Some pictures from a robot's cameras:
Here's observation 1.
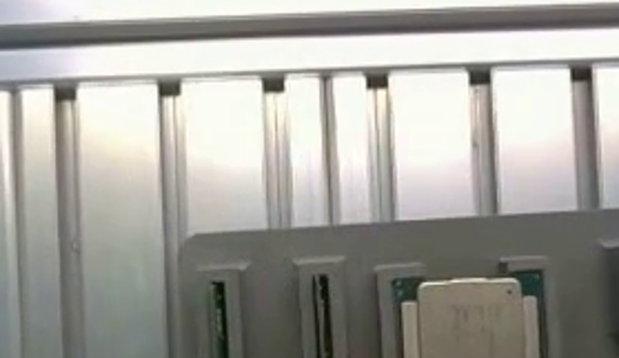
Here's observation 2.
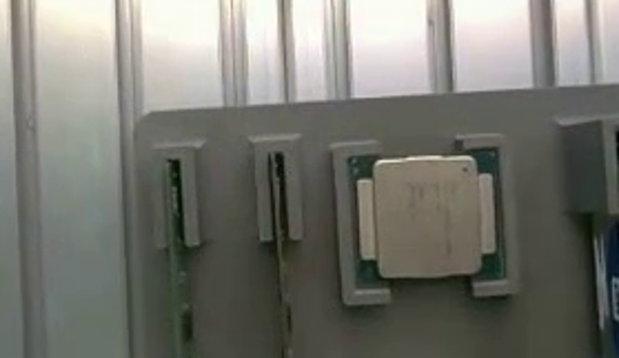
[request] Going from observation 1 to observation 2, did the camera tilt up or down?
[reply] down
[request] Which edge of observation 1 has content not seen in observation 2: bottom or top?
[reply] top
